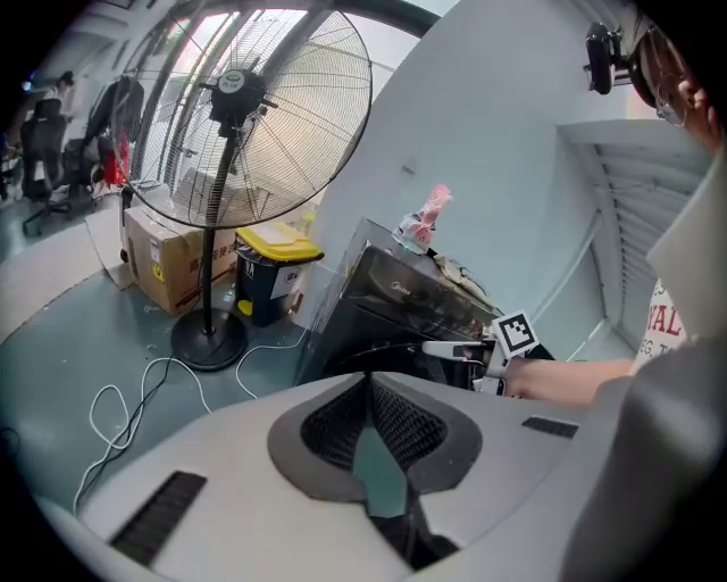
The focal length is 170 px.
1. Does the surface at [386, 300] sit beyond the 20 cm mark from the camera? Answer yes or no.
Yes
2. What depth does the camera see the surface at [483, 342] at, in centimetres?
Around 24.1 cm.
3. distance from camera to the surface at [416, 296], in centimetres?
The surface at [416, 296] sits about 37.2 cm away.
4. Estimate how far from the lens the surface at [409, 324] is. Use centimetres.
I'd say 40.6 cm.
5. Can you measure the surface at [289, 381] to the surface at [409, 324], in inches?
That's roughly 29.3 in.
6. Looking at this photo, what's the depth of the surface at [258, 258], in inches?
I'd say 26.9 in.
